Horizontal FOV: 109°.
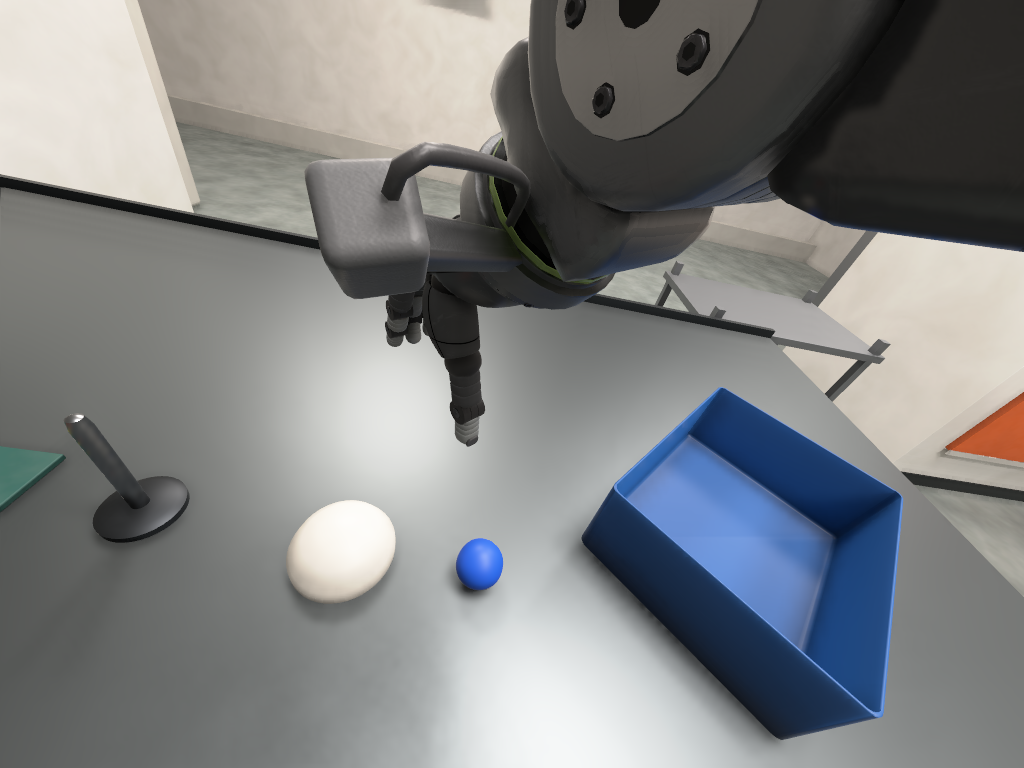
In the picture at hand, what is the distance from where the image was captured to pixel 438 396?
63.3 cm

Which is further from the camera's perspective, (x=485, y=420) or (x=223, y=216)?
(x=223, y=216)

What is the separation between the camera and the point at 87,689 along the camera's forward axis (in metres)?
0.294

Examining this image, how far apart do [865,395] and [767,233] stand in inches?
188.94

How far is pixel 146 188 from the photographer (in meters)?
1.992

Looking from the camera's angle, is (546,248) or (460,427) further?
(460,427)

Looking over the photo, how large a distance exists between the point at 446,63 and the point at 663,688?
6.321 metres

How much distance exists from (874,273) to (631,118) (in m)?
3.205

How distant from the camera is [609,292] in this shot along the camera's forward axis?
341.8 centimetres

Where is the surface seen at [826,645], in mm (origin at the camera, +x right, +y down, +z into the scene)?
(343, 285, 400)

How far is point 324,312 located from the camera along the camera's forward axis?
0.757 meters

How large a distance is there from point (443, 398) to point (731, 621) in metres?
0.477

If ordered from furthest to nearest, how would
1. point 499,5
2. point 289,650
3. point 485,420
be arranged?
point 499,5 → point 485,420 → point 289,650

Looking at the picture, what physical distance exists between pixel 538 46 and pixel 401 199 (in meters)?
0.053

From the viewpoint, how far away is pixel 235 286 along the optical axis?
0.765 meters

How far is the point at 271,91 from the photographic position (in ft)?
16.266

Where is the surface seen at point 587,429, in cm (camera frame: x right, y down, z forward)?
(13.3, 8.0, 64.4)

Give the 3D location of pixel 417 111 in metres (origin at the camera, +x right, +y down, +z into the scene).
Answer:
(-1.306, -3.766, 5.065)

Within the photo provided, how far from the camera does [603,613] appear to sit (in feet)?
1.365

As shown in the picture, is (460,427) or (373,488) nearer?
(460,427)

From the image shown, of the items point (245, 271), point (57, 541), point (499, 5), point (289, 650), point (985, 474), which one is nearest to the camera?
point (289, 650)

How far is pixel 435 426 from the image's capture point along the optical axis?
58.0cm

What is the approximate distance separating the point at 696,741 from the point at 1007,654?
48.7 cm
